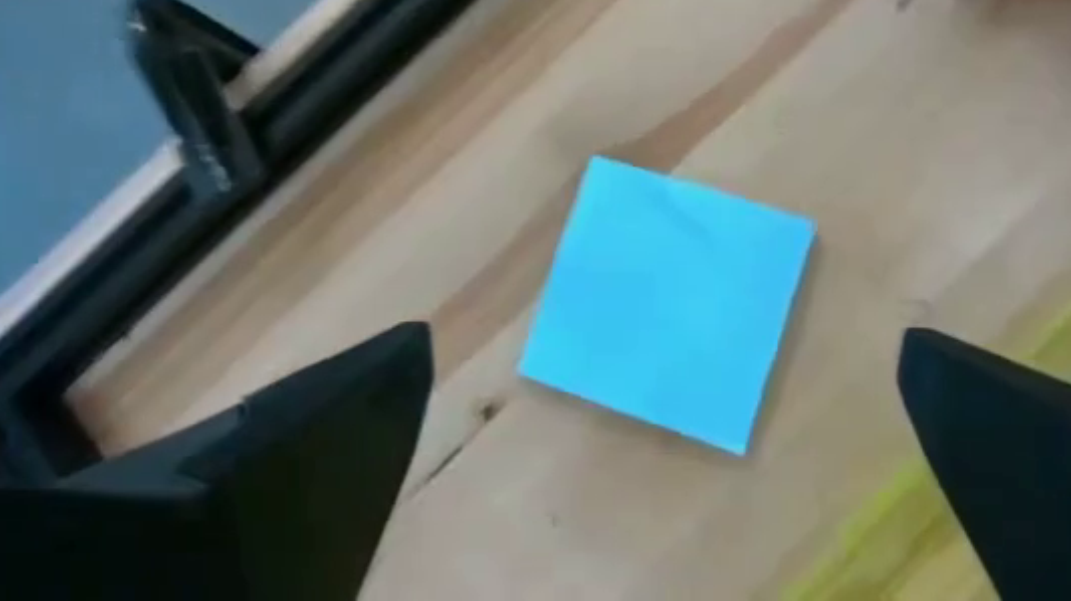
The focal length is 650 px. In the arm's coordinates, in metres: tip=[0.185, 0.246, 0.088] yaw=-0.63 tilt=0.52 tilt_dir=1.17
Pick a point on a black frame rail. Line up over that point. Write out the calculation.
Black frame rail: at (338, 61)
Where the gripper would land: (695, 354)
Error right in the picture ≈ -0.122 m
Error up in the picture ≈ 0.101 m
Picture right, in the arm's axes = (cos(yaw), sin(yaw)) = (cos(-0.63), sin(-0.63)) = (0.808, -0.589)
Picture up, in the arm's axes = (-sin(yaw), cos(yaw)) = (0.589, 0.808)
Move = error right × picture right + error up × picture up = -0.122 × (0.808, -0.589) + 0.101 × (0.589, 0.808) = (-0.039, 0.153) m
Goal = tip + move = (0.185, 0.246) + (-0.039, 0.153) = (0.146, 0.399) m
Distance to move = √((-0.039)² + 0.153²) = 0.158 m
Lined up before the move (within 0.02 m)? 0.158 ≥ 0.02, so no
